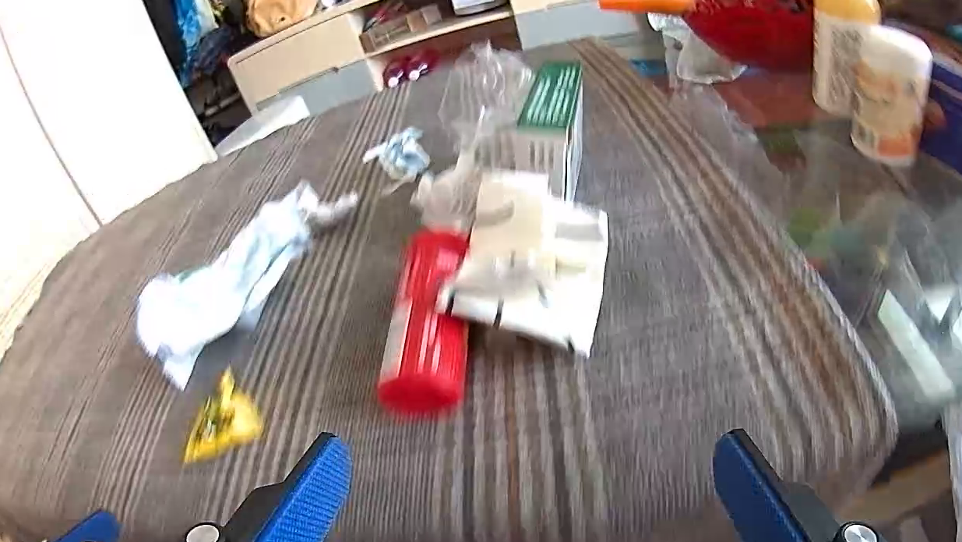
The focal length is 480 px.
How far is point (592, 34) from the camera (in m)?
1.351
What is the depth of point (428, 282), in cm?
20.3
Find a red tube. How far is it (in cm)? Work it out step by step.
Pixel: (425, 327)
Opposite edges: (392, 318), (467, 325)
Span in the image = √((467 − 392)² + (325 − 318)²) = 75 px
Actual span ≈ 3.1 cm
Distance = focal length × actual span / span in the image = 480 × 3.1 / 75 = 19.8 cm
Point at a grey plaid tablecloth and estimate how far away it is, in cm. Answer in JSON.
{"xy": [607, 420], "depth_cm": 17.0}
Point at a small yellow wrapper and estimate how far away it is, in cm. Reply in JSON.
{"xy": [223, 418], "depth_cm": 19.7}
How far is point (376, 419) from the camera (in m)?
0.193
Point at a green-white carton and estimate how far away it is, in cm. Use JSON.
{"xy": [552, 124], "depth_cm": 20.1}
